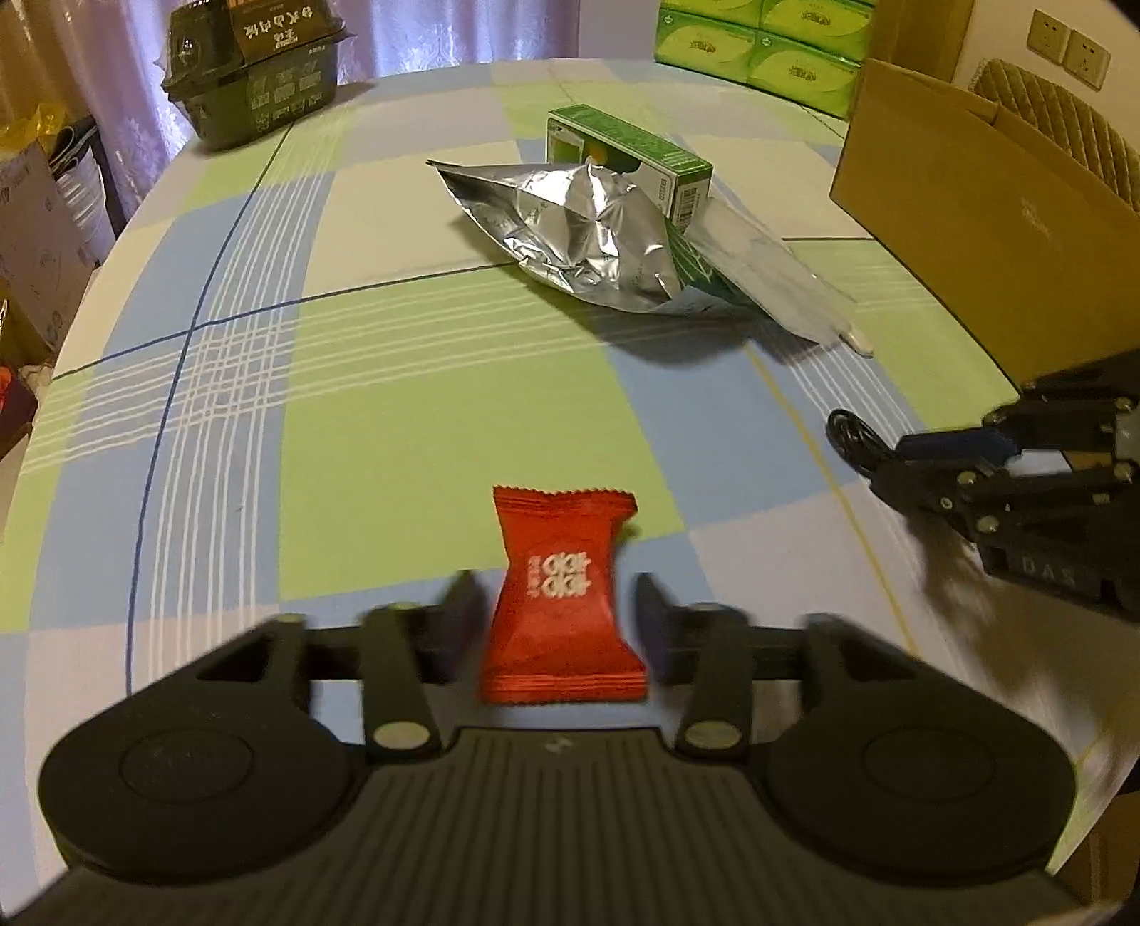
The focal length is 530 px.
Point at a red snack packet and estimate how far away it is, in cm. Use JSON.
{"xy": [562, 591], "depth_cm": 14.3}
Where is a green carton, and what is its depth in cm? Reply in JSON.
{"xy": [633, 153], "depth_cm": 24.9}
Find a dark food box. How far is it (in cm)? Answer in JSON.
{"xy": [257, 72], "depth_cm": 33.6}
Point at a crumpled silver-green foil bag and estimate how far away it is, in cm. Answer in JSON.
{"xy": [585, 228], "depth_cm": 23.3}
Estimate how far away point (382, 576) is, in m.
0.171
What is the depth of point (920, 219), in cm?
27.0
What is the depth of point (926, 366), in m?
0.243
